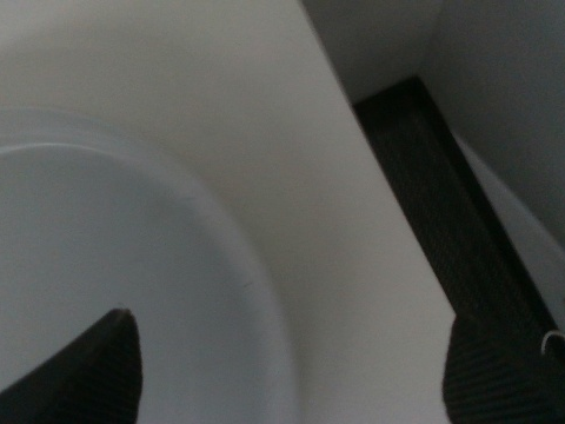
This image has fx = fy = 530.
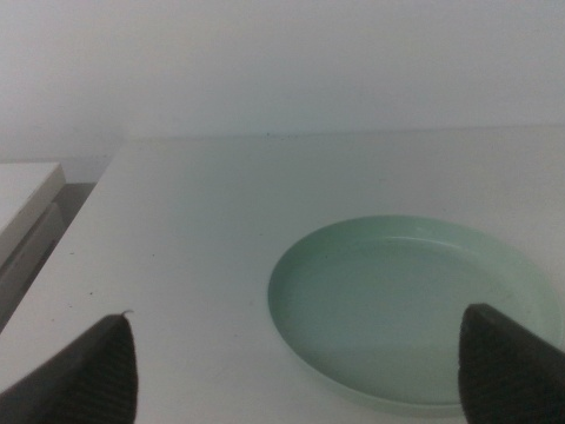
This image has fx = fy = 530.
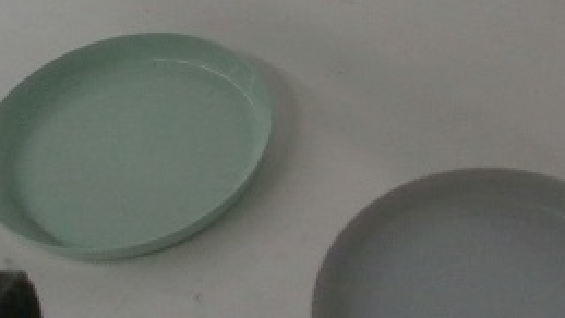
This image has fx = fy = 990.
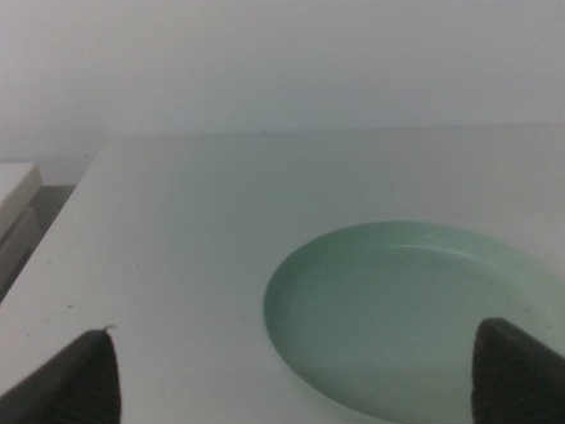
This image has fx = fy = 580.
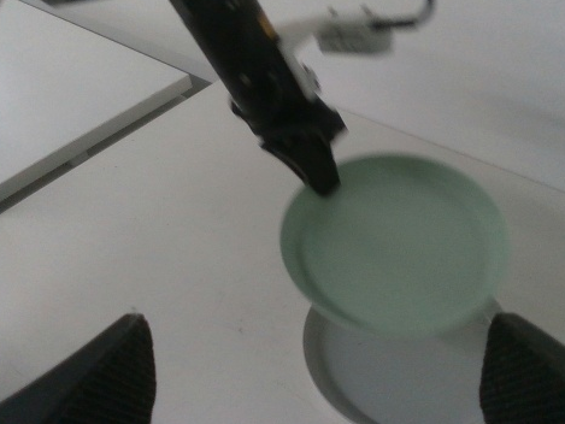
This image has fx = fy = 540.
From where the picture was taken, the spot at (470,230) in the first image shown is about 81 centimetres away.
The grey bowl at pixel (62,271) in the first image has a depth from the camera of 18 centimetres.
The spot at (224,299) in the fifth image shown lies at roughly 57 centimetres from the camera.
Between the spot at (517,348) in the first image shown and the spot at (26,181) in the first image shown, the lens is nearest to the spot at (517,348) in the first image shown.
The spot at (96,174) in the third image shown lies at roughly 61 centimetres from the camera.
